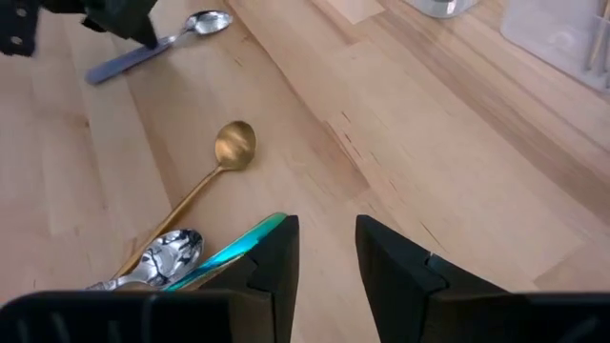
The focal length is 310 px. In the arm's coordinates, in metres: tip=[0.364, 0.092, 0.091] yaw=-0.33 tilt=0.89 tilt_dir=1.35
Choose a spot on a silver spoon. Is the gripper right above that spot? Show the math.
Silver spoon: pixel (208, 22)
Where the gripper would land: (340, 282)
Offset right in the image ≈ -0.127 m
Offset up in the image ≈ 0.269 m
Image right, in the arm's axes = (cos(yaw), sin(yaw)) = (cos(-0.33), sin(-0.33)) = (0.946, -0.324)
Image up, in the arm's axes = (-sin(yaw), cos(yaw)) = (0.324, 0.946)
Move = offset right * image right + offset up * image up = -0.127 * (0.946, -0.324) + 0.269 * (0.324, 0.946) = (-0.033, 0.296) m
Target = tip + move = (0.364, 0.092) + (-0.033, 0.296) = (0.331, 0.388) m
Length of the move = sqrt((-0.033)^2 + 0.296^2) = 0.298 m
Lined up (within 0.02 m)? 0.298 >= 0.02, so no
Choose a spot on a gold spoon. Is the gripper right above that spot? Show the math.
Gold spoon: pixel (235, 138)
Where the gripper would land: (340, 282)
Offset right in the image ≈ -0.075 m
Offset up in the image ≈ 0.105 m
Image right, in the arm's axes = (cos(yaw), sin(yaw)) = (cos(-0.33), sin(-0.33)) = (0.946, -0.324)
Image up, in the arm's axes = (-sin(yaw), cos(yaw)) = (0.324, 0.946)
Move = offset right * image right + offset up * image up = -0.075 * (0.946, -0.324) + 0.105 * (0.324, 0.946) = (-0.037, 0.124) m
Target = tip + move = (0.364, 0.092) + (-0.037, 0.124) = (0.327, 0.216) m
Length of the move = sqrt((-0.037)^2 + 0.124^2) = 0.129 m
Lined up (within 0.02 m)? 0.129 >= 0.02, so no
